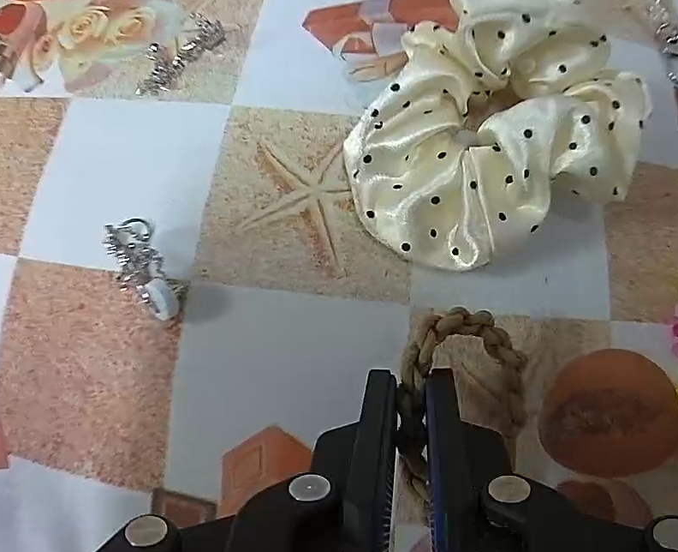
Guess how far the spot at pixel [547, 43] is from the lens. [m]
0.136
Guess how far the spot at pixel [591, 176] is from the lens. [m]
0.134
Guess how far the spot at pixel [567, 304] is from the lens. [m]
0.157
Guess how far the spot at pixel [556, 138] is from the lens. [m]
0.135
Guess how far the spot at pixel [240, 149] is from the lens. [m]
0.171
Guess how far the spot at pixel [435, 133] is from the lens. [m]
0.149
